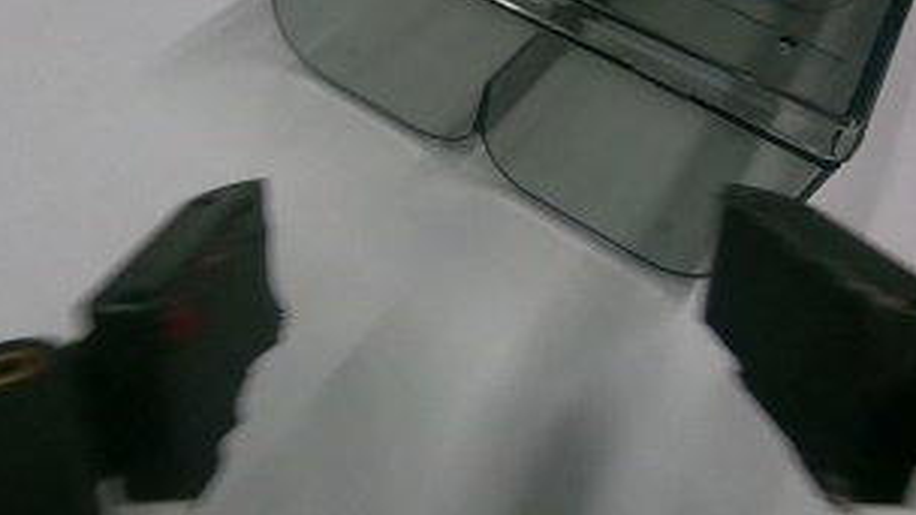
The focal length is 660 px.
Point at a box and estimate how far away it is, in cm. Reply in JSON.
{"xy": [577, 10], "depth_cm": 11.3}
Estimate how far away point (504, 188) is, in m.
0.152
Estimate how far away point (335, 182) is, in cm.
14.9
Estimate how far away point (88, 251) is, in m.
0.132
